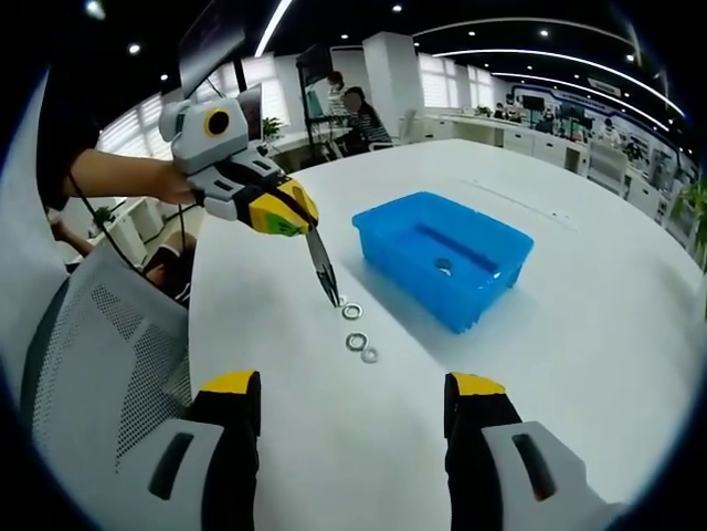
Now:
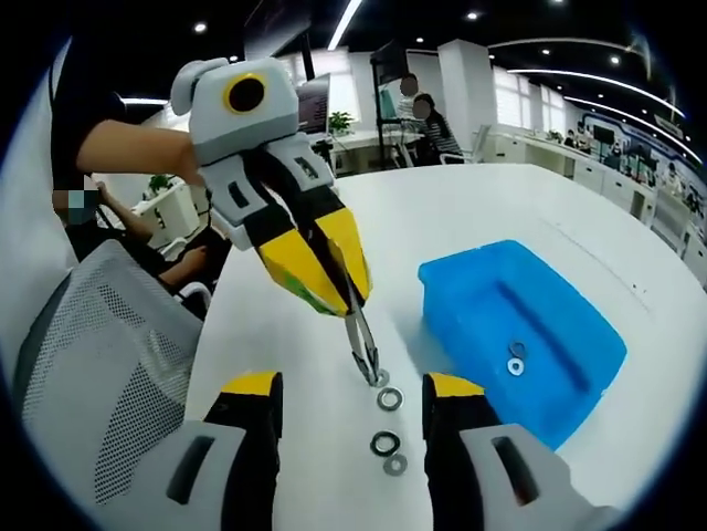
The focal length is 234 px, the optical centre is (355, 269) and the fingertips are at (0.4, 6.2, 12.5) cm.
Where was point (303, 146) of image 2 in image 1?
[255, 153]
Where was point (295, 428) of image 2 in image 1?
[278, 357]
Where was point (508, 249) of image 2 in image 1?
[422, 198]
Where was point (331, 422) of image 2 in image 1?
[311, 337]
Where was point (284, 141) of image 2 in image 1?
[242, 152]
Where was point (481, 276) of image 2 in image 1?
[404, 220]
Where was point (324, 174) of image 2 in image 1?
[274, 166]
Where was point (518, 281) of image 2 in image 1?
[435, 220]
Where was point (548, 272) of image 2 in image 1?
[455, 206]
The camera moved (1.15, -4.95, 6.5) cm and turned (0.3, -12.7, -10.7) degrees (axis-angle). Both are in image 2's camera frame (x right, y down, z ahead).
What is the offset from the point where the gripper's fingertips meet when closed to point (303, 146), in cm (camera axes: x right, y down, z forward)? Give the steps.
Same point in image 1: (255, 153)
Lens distortion: too large to triangulate
Depth ≈ 14.5 cm
Right of the camera ≈ -3.7 cm
Down from the camera ≈ -8.6 cm
From the fingertips = (right, down, depth) − fingertips = (-3.7, -8.6, 14.5) − (0.4, 6.2, 12.5) = (-4.1, -14.8, 2.0) cm
Is that point where the fingertips would close? no
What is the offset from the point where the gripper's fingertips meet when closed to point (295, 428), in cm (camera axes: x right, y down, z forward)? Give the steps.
Same point in image 1: (278, 357)
Lens distortion: too large to triangulate
Depth ≈ 13.6 cm
Right of the camera ≈ -4.3 cm
Down from the camera ≈ 11.5 cm
From the fingertips = (right, down, depth) − fingertips = (-4.3, 11.5, 13.6) − (0.4, 6.2, 12.5) = (-4.7, 5.3, 1.1) cm
Is that point where the fingertips would close? no
